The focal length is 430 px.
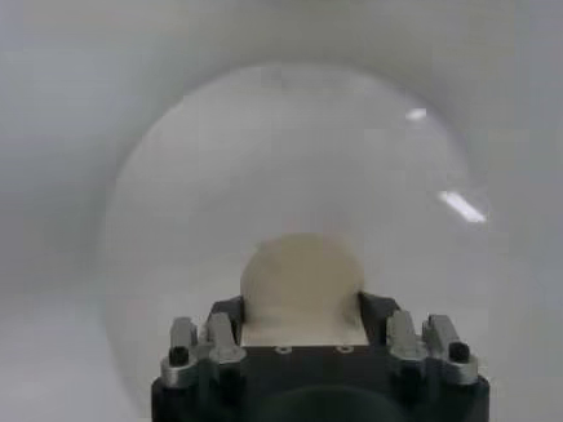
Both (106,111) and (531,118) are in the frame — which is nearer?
(106,111)

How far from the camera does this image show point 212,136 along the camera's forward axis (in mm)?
305

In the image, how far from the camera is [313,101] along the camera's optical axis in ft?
1.06

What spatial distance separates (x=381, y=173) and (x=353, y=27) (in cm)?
11.8

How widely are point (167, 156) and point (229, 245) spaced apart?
76 mm

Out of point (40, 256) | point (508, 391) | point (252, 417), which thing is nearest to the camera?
point (252, 417)

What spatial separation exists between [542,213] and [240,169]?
27.0 cm

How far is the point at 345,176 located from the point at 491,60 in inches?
6.80

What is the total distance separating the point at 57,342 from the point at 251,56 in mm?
240

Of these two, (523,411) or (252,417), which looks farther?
(523,411)

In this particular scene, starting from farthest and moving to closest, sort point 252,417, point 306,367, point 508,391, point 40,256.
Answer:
point 508,391 > point 40,256 > point 306,367 > point 252,417

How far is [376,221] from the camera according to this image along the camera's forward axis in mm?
332

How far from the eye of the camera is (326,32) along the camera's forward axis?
330mm

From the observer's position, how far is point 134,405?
288 millimetres

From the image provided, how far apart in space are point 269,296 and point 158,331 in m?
0.11

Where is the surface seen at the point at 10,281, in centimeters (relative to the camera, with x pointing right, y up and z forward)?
(-17.4, -4.6, 27.3)

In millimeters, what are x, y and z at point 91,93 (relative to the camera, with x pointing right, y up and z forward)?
(-130, 80, 290)

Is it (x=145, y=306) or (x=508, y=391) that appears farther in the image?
(x=508, y=391)

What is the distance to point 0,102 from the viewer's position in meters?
0.28

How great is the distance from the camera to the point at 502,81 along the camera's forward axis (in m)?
0.37

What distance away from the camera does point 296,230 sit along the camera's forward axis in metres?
0.32

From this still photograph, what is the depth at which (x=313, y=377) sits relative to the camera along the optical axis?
14.9 centimetres

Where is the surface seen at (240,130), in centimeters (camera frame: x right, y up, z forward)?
(-3.0, 5.8, 31.0)
